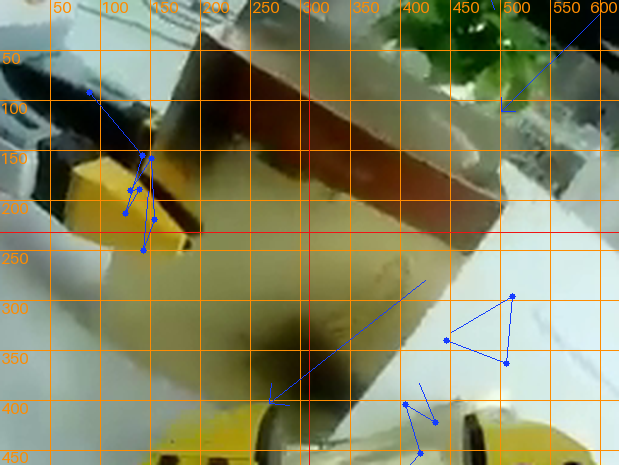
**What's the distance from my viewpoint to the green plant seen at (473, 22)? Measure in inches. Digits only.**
30.3

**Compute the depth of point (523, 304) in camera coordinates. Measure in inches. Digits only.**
19.3

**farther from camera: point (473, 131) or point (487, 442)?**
point (473, 131)

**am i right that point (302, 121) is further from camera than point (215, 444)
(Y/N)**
Y

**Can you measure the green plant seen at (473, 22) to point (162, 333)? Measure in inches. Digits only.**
29.7

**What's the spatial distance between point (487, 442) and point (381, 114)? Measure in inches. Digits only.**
4.5

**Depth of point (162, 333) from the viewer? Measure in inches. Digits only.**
8.7

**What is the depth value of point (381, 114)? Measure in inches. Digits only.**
6.7

